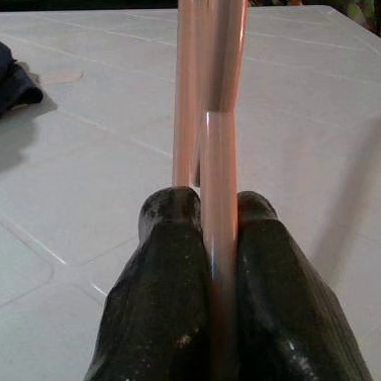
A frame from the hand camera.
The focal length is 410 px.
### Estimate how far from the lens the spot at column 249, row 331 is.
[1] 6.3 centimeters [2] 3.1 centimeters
1

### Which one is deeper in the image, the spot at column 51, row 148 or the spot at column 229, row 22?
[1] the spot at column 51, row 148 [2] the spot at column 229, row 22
1

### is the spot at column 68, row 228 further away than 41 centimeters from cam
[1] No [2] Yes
1

